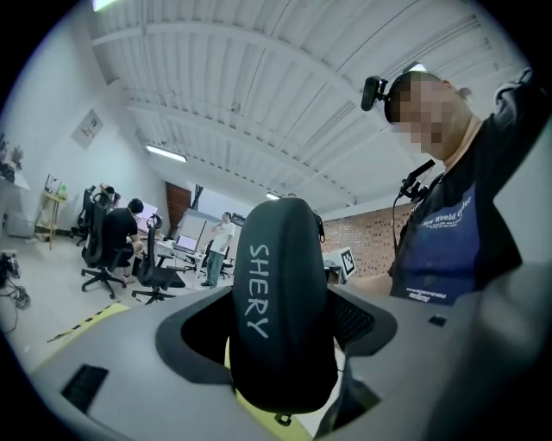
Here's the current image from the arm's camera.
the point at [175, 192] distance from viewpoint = 4.55 m
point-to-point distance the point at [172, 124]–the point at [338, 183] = 3.79 m
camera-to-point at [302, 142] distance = 1.90 m
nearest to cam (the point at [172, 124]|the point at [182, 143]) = the point at [172, 124]
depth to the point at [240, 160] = 2.75 m
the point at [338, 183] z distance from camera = 2.61 m
